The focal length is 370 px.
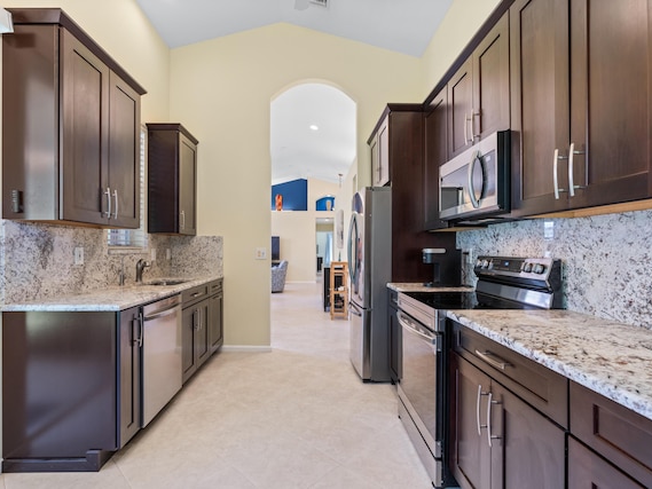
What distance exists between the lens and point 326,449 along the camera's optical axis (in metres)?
2.15

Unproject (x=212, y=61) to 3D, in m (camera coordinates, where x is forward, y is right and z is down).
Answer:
(4.10, -1.26, -2.03)

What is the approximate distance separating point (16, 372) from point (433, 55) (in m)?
4.10

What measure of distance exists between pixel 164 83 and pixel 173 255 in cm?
186

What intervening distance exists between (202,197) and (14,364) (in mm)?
2504

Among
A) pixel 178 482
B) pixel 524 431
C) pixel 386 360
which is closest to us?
pixel 524 431

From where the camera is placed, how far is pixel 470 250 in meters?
2.99

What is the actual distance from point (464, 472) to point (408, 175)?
2203 mm

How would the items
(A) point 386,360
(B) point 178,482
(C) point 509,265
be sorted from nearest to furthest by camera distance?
1. (B) point 178,482
2. (C) point 509,265
3. (A) point 386,360

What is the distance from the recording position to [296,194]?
1374 cm

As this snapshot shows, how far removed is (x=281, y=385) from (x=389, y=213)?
1.71m

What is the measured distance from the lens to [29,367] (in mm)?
1885

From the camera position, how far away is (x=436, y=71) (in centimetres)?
366

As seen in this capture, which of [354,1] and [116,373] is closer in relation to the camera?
[116,373]

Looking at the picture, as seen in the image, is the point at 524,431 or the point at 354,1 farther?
the point at 354,1

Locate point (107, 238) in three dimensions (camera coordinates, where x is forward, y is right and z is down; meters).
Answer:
(2.84, -1.69, -0.04)

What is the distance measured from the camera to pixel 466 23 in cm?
295

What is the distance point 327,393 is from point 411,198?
1.74 m

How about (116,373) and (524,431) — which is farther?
(116,373)

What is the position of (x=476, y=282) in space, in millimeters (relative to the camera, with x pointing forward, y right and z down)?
(2822, 1121, 283)

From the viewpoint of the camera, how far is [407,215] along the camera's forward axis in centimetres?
317

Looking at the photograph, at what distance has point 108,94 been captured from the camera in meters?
2.26

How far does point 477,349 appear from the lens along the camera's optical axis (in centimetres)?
150
